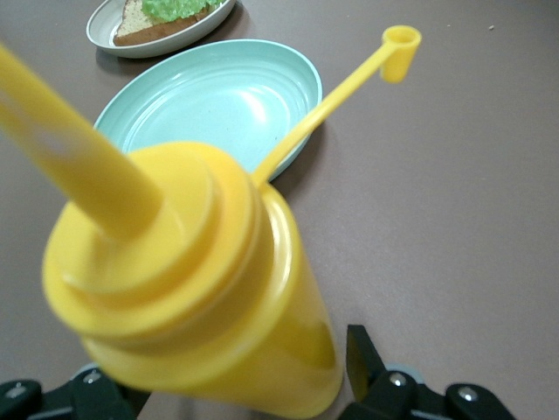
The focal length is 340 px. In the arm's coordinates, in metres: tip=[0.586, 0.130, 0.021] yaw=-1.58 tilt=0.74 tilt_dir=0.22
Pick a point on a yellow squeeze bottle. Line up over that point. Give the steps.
Yellow squeeze bottle: at (177, 271)
Where the gripper would land: (272, 346)
Offset right in the picture ≈ 0.022 m (as if seen from straight overhead; perspective puts the point's pixel left of the landing spot)
Offset up in the picture ≈ -0.024 m (as if seen from straight overhead; perspective puts the point's pixel above the landing spot)
Picture right, in the arm's axes = (cos(yaw), sin(yaw)) = (cos(-1.58), sin(-1.58)) = (-0.009, -1.000)
Picture up, in the arm's axes = (-sin(yaw), cos(yaw)) = (1.000, -0.009)
Move = offset right × picture right + offset up × picture up = 0.022 × (-0.009, -1.000) + (-0.024) × (1.000, -0.009) = (-0.024, -0.022) m
Target = tip + move = (0.586, 0.130) + (-0.024, -0.022) = (0.562, 0.108) m
Distance to move = √((-0.024)² + (-0.022)²) = 0.033 m
Already lined up (within 0.02 m)? 0.033 ≥ 0.02, so no
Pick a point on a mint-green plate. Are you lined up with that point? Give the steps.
Mint-green plate: at (236, 95)
Where the gripper would land: (272, 346)
Offset right in the picture ≈ -0.032 m
Offset up in the picture ≈ 0.219 m
Picture right, in the arm's axes = (cos(yaw), sin(yaw)) = (cos(-1.58), sin(-1.58)) = (-0.009, -1.000)
Picture up, in the arm's axes = (-sin(yaw), cos(yaw)) = (1.000, -0.009)
Move = offset right × picture right + offset up × picture up = -0.032 × (-0.009, -1.000) + 0.219 × (1.000, -0.009) = (0.219, 0.030) m
Target = tip + move = (0.586, 0.130) + (0.219, 0.030) = (0.805, 0.160) m
Distance to move = √(0.219² + 0.030²) = 0.221 m
Lined up (within 0.02 m)? 0.221 ≥ 0.02, so no
